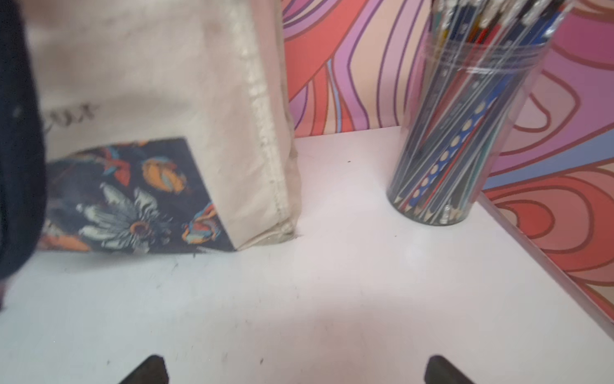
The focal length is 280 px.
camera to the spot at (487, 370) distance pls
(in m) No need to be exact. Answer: Approx. 0.18 m.
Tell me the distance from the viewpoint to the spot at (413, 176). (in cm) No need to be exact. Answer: Approx. 27 cm.
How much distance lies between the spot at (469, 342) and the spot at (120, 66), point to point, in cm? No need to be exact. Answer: Approx. 26 cm.
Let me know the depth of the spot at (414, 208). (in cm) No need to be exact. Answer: Approx. 28 cm.
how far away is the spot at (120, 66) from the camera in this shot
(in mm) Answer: Approx. 116 mm.
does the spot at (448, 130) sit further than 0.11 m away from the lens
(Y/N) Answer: Y.
